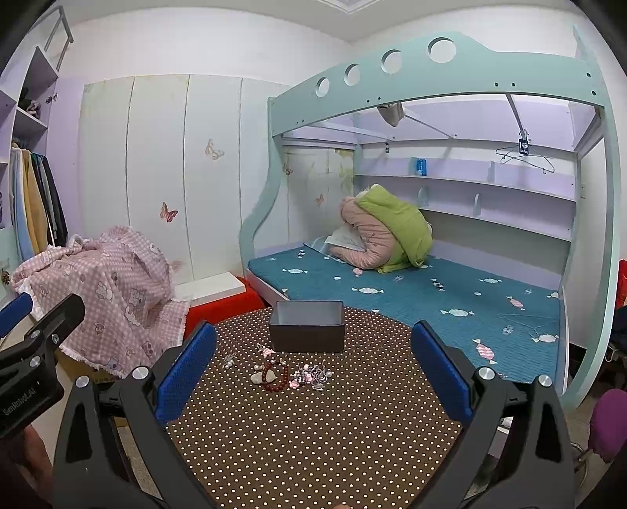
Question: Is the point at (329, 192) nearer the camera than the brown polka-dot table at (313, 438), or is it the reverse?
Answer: brown polka-dot table at (313, 438)

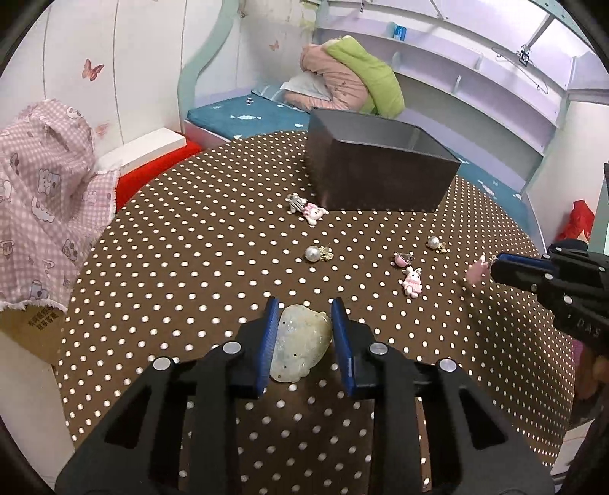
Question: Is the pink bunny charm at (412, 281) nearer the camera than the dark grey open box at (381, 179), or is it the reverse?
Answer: pink bunny charm

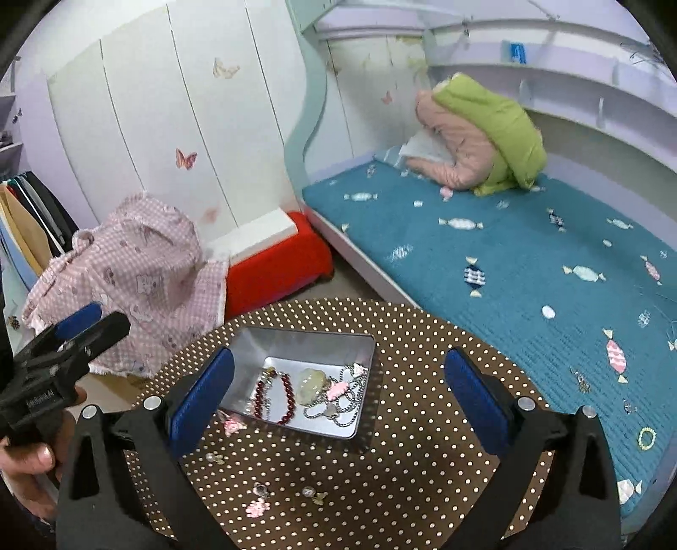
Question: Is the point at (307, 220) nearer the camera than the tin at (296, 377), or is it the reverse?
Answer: tin at (296, 377)

